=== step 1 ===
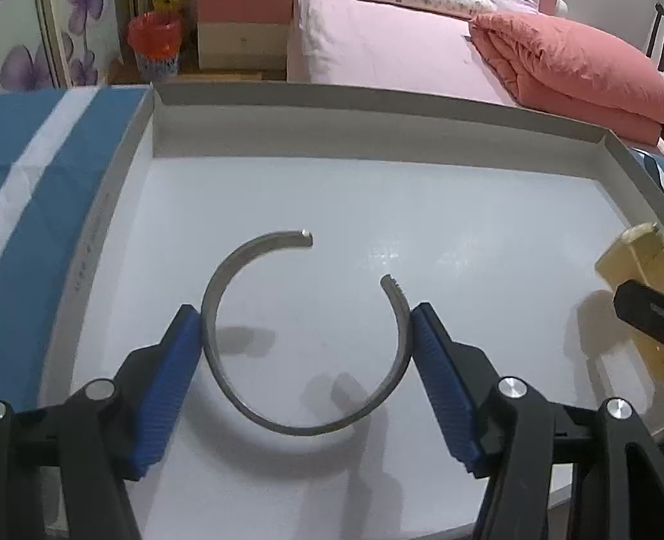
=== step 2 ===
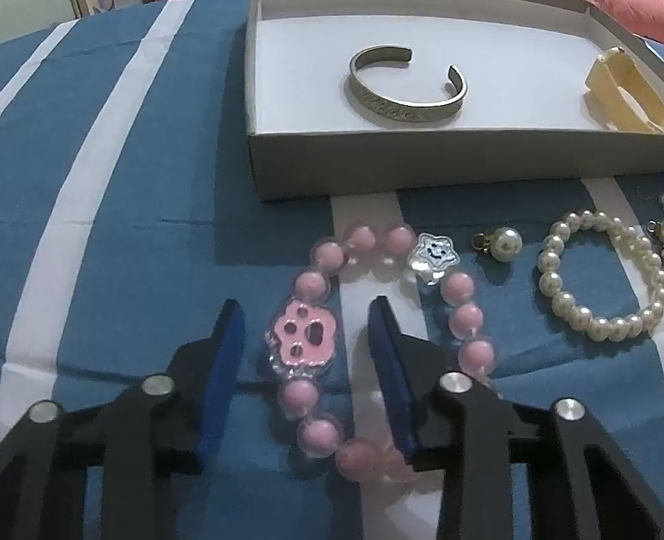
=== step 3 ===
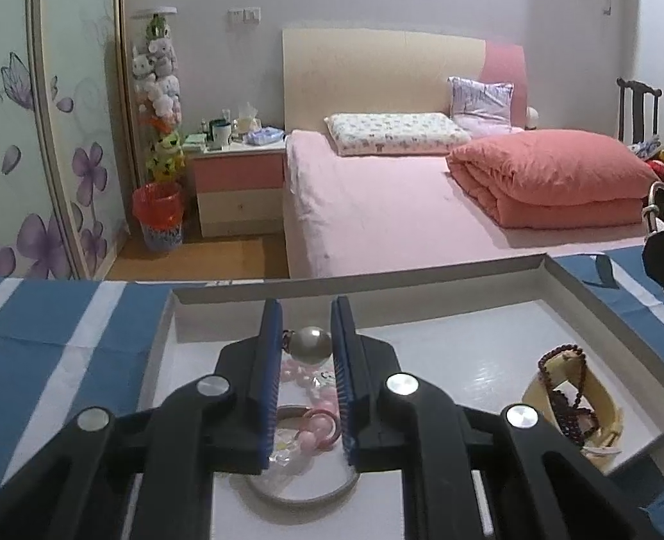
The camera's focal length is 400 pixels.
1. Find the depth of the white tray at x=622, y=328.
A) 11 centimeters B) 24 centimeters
B
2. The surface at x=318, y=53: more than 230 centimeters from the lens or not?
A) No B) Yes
A
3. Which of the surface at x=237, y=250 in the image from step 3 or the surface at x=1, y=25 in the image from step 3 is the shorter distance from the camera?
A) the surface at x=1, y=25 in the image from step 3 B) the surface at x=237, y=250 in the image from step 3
A
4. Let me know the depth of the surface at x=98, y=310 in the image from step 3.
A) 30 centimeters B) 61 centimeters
A
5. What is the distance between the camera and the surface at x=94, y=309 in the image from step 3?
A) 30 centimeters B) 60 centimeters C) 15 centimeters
A
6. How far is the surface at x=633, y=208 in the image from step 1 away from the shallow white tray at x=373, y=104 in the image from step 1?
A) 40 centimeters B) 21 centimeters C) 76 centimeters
B
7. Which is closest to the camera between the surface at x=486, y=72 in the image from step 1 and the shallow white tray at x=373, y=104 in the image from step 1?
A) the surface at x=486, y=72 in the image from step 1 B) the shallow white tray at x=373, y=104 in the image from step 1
B
